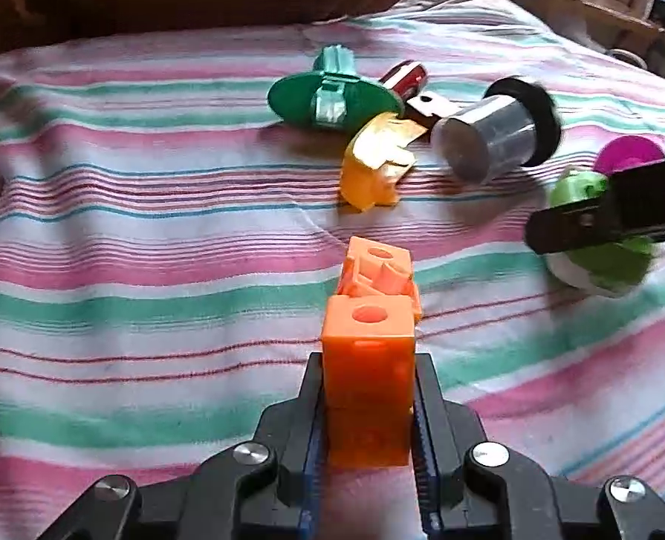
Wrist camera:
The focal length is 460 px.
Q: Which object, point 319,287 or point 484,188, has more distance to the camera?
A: point 484,188
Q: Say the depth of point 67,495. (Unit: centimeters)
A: approx. 10.2 centimetres
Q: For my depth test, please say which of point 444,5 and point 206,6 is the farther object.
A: point 444,5
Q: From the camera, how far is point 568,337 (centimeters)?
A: approx. 17.4 centimetres
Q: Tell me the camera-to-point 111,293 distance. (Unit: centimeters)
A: approx. 15.6 centimetres
